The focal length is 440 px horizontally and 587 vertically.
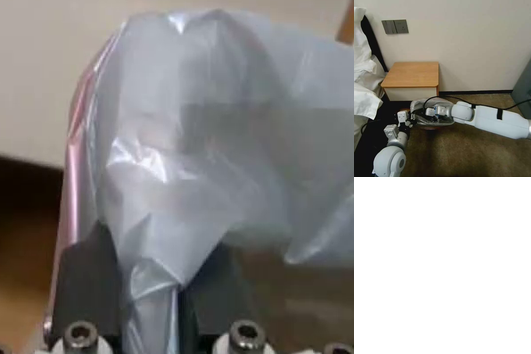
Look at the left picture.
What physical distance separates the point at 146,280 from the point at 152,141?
31mm

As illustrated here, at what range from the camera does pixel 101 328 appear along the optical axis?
97mm

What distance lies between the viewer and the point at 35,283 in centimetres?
50.7

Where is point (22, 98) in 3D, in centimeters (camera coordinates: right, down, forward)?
(-10.0, -3.9, 27.5)

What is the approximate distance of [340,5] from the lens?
0.901 ft

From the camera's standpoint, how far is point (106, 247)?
0.385ft

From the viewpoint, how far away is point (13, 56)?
0.855 feet

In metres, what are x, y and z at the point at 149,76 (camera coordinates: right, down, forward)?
(-0.009, -0.022, 0.131)

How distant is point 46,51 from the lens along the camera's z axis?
0.262 m

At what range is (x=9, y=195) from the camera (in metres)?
0.582

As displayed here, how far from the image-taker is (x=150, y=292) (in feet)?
0.349

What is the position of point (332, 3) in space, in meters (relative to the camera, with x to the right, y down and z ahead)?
(0.086, -0.073, 0.273)

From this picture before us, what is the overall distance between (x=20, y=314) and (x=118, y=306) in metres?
0.418

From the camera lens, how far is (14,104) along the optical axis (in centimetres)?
27.7

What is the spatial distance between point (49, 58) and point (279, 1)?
136 mm
